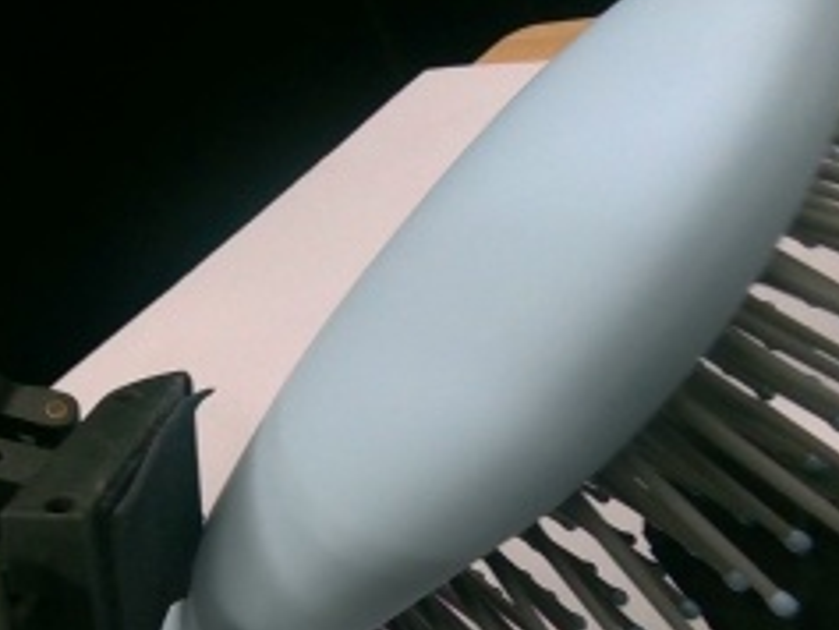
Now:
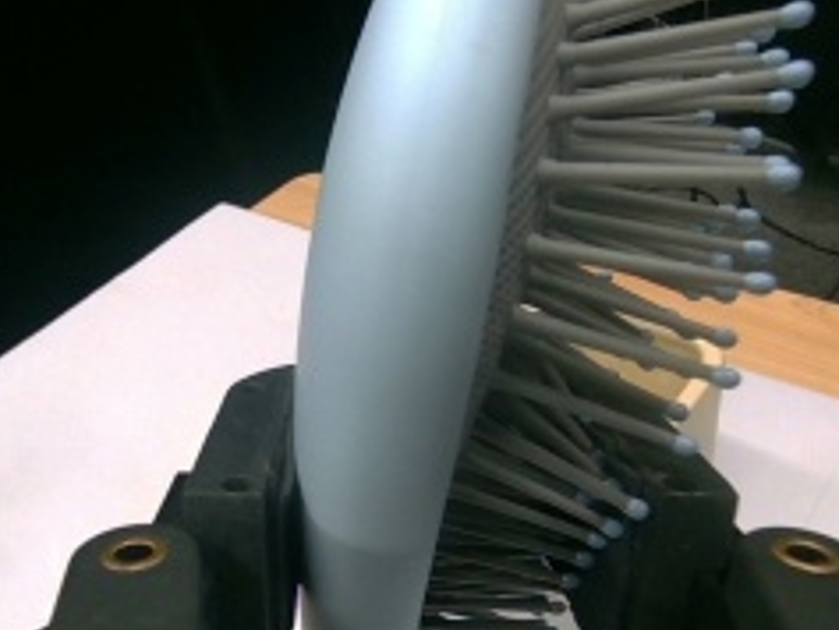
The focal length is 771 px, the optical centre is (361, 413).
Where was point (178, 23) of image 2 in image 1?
out of view
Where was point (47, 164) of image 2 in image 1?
[234, 135]
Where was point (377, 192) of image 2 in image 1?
moved
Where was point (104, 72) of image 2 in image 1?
[280, 35]
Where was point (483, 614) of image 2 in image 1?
moved
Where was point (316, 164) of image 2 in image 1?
hidden
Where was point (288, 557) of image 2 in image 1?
on the gripper
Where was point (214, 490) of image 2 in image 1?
on the gripper
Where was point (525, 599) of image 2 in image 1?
on the gripper
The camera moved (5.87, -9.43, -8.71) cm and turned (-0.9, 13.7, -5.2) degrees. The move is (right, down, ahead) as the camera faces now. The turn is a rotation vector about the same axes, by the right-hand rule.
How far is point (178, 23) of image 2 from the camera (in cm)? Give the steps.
Same point in image 1: out of view, so can't triangulate
Estimated depth: about 133.0 cm
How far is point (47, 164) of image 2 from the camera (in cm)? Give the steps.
Same point in image 1: (234, 135)
Lens distortion: small
With the camera's turn undone = (234, 135) rotated by (0.9, -13.7, 5.2) degrees = (61, 82)
Parallax in y = 82 - 164 = -82 px
Pixels from centre = 82 - 413 = -331 px
Depth = (focal length * move down - pixels from centre * move ahead) / parallax = (771 * (-9.43) - (-331) * (-8.71)) / (-82) = (-7270.53 - 2883.01) / (-82) = -10153.54 / (-82) = 123.8 cm
